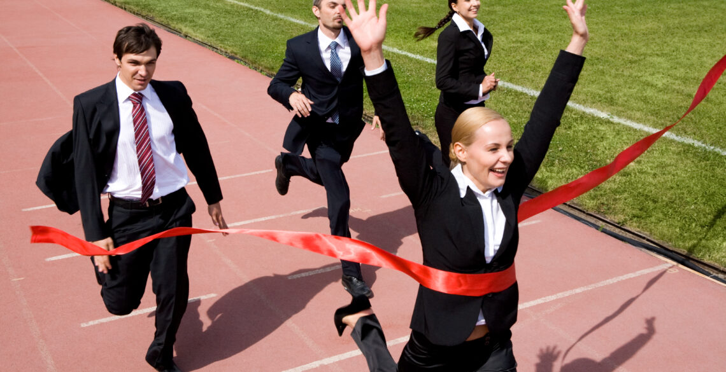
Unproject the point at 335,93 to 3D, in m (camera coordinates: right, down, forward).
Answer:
(-0.24, -0.82, 6.34)

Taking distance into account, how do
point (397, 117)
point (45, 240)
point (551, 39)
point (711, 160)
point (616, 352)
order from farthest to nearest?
point (551, 39)
point (711, 160)
point (616, 352)
point (45, 240)
point (397, 117)

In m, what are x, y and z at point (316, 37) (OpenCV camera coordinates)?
(-0.42, -1.32, 6.37)

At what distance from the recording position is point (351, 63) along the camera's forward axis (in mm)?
6363

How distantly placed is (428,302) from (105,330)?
10.8 feet

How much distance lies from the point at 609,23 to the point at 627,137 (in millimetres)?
9864

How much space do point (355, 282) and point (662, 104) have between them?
8.29 meters

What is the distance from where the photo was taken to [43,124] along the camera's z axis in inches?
436

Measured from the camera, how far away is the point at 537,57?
51.2 ft

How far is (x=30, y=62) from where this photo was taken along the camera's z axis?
602 inches

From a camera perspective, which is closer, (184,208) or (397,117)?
(397,117)

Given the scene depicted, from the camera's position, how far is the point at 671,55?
15.9 metres

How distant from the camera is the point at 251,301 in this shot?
621 centimetres

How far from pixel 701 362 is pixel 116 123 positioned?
4.49 meters

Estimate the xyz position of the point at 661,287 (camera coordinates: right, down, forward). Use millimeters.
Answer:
(2677, 906, 6426)

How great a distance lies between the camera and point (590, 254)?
23.0 ft

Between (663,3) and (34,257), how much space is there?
2066cm

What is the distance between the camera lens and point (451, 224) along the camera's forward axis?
3391 millimetres

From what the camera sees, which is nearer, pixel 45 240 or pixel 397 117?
pixel 397 117

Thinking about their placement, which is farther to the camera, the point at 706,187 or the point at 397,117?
the point at 706,187

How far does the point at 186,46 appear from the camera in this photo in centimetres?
1705

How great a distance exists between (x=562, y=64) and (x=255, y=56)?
12573 millimetres

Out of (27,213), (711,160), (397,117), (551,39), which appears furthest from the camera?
(551,39)
